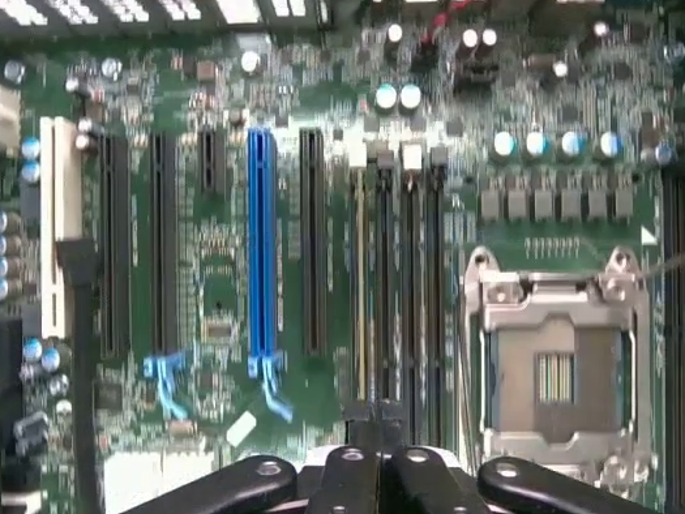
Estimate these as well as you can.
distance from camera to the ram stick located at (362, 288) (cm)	20.8
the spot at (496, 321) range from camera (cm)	20.2
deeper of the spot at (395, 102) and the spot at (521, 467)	spot at (395, 102)
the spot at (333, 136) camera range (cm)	21.1
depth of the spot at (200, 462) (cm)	20.4
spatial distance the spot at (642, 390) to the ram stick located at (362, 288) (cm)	11.9
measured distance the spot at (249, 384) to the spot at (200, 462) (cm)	3.7
